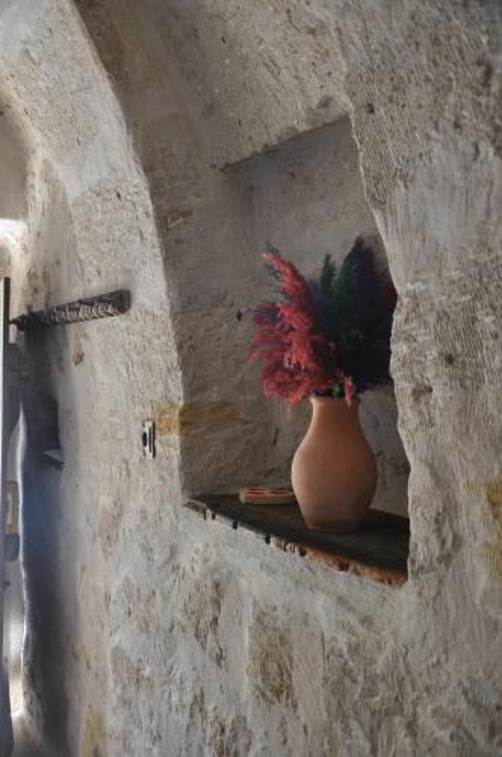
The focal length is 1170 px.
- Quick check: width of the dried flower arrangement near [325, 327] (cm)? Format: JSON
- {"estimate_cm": 36.7}
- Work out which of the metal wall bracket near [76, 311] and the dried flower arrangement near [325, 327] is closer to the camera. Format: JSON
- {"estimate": "dried flower arrangement"}
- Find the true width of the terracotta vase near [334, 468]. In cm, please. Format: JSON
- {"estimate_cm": 17.5}
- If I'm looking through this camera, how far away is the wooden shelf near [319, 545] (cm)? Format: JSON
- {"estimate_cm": 233.7}
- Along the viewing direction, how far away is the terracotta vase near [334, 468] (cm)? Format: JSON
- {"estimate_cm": 243.4}
